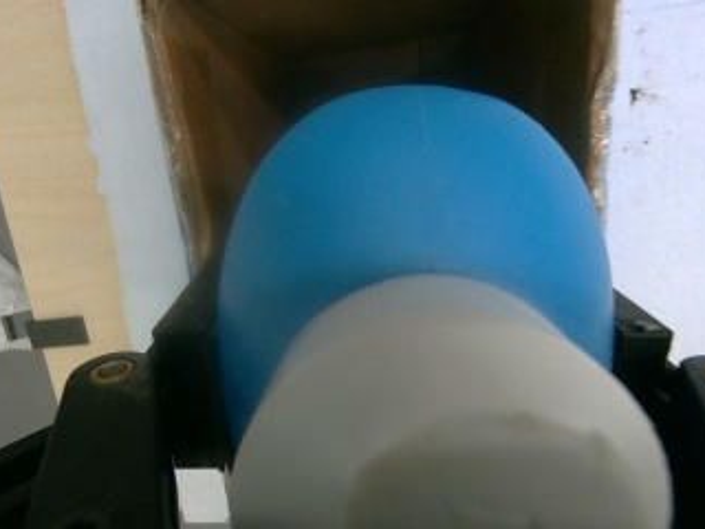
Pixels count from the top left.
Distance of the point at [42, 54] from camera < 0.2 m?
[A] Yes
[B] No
B
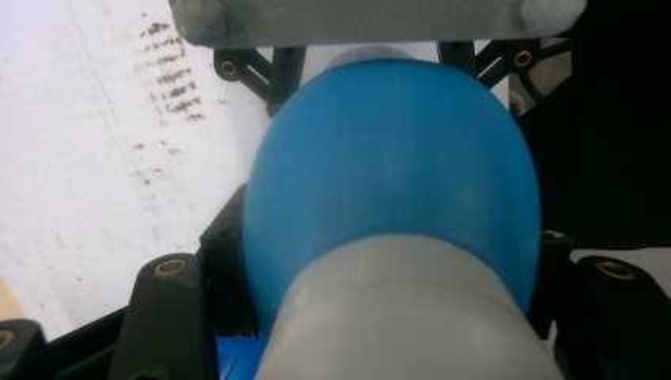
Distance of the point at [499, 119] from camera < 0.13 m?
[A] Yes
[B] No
A
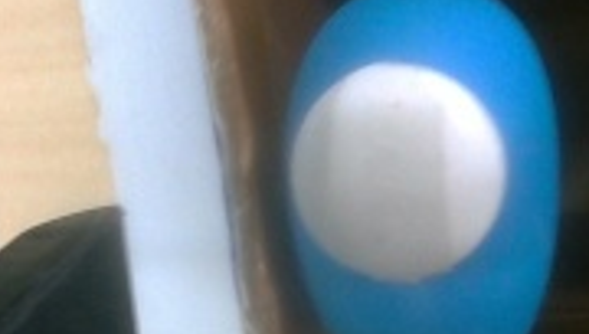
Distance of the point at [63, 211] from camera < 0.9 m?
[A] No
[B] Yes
B
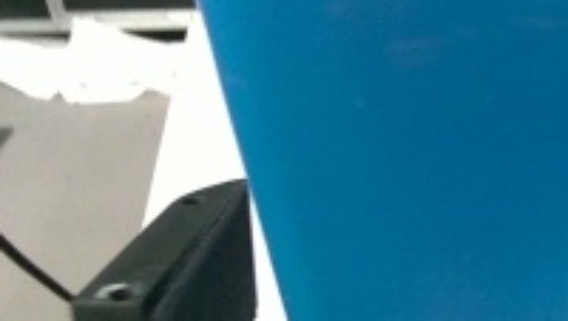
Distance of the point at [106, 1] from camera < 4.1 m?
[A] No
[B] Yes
B
